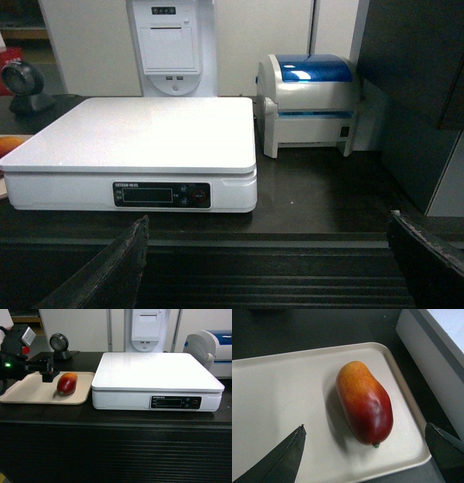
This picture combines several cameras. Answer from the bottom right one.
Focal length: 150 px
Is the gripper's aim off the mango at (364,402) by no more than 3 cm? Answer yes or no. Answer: yes
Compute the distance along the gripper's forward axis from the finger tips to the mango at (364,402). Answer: 0.061 m
